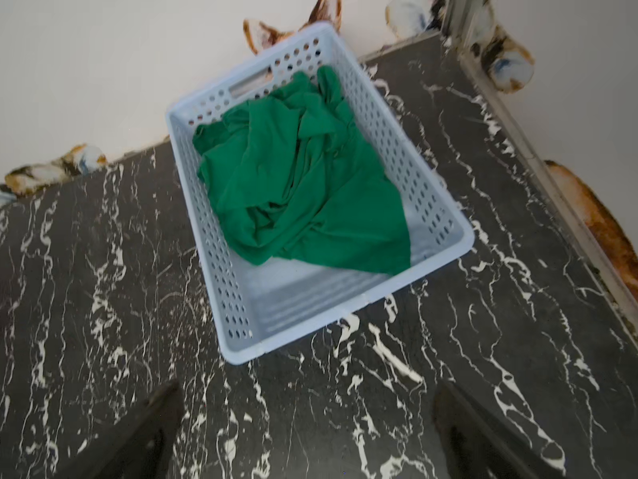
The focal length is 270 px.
What's the distance between the pale blue basket at pixel (189, 173) and the green shirt at pixel (301, 178)?
Around 5.8 inches, point to point.

which is deeper the spot at (414, 373) or the pale blue basket at pixel (189, 173)
The farther one is the pale blue basket at pixel (189, 173).

Determine whether the spot at (530, 78) is positioned farther from the camera than the spot at (365, 460).
yep

What distance is the green shirt at pixel (301, 178) from the camera at?
It's 14.4 inches away.

please estimate depth for the spot at (398, 220)
13.5 inches from the camera.

Checking: how far is the spot at (601, 198) from my camera right now?
I'd estimate 12.6 inches.

Say the depth of the spot at (202, 222).
That's 12.6 inches.

